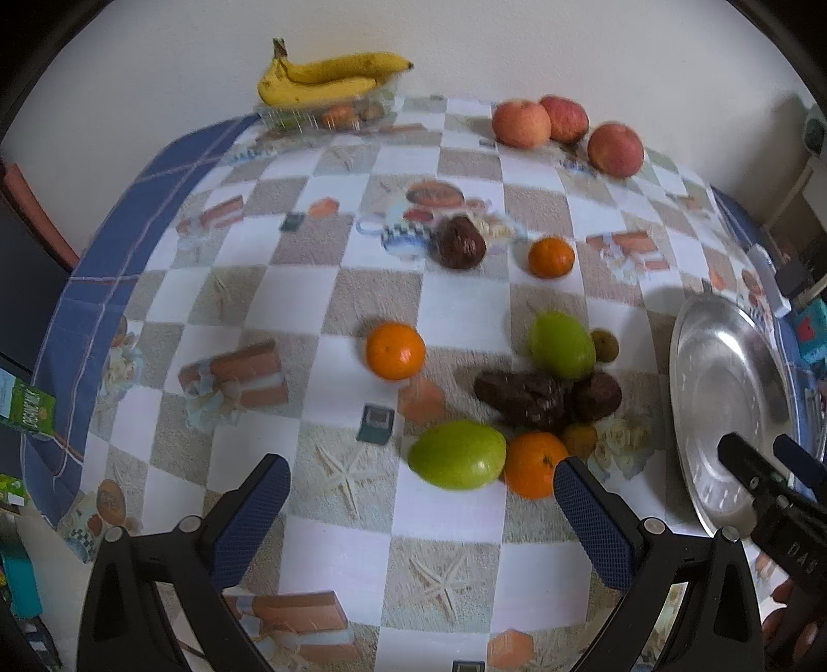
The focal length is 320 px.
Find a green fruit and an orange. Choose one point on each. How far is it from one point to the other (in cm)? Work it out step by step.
Green fruit: pixel (458, 454), depth ≈ 15.5 cm
Orange: pixel (535, 463), depth ≈ 15.4 cm
Offset across the image ≈ 4.2 cm
Depth offset = 15.5 - 15.4 = 0.1 cm
Distance = sqrt(offset across the image^2 + depth offset^2) = sqrt(4.2^2 + 0.1^2) = 4.2 cm
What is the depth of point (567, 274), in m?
0.22
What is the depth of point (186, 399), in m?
0.20
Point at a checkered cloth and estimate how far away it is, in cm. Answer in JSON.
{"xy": [290, 300], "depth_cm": 22.7}
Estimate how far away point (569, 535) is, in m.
0.16
